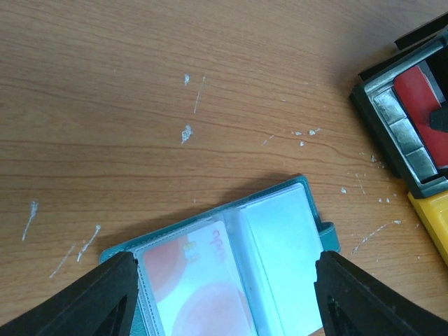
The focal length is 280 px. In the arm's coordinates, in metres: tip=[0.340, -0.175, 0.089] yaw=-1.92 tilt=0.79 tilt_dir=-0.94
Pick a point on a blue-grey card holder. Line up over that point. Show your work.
Blue-grey card holder: pixel (229, 271)
Spot straight below the gripper: (168, 252)
Offset right in the image ≈ 0.039 m
Offset up in the image ≈ -0.013 m
Image right, in the arm's axes = (cos(yaw), sin(yaw)) = (cos(-1.92), sin(-1.92)) = (-0.342, -0.940)
Image up, in the arm's axes = (-sin(yaw), cos(yaw)) = (0.940, -0.342)
Move = offset right × image right + offset up × image up = 0.039 × (-0.342, -0.940) + (-0.013) × (0.940, -0.342) = (-0.026, -0.032) m
New position = tip + move = (0.340, -0.175) + (-0.026, -0.032) = (0.314, -0.207) m
Length of the move = √((-0.026)² + (-0.032)²) = 0.041 m
Already lined up (within 0.02 m)? 0.041 ≥ 0.02, so no
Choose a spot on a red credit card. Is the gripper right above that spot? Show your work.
Red credit card: pixel (413, 87)
Spot straight below the gripper: (168, 252)
Offset right in the image ≈ 0.191 m
Offset up in the image ≈ 0.126 m
Image right, in the arm's axes = (cos(yaw), sin(yaw)) = (cos(-1.92), sin(-1.92)) = (-0.342, -0.940)
Image up, in the arm's axes = (-sin(yaw), cos(yaw)) = (0.940, -0.342)
Move = offset right × image right + offset up × image up = 0.191 × (-0.342, -0.940) + 0.126 × (0.940, -0.342) = (0.053, -0.223) m
New position = tip + move = (0.340, -0.175) + (0.053, -0.223) = (0.393, -0.398) m
Length of the move = √(0.053² + (-0.223)²) = 0.229 m
Lined up (within 0.02 m)? 0.229 ≥ 0.02, so no
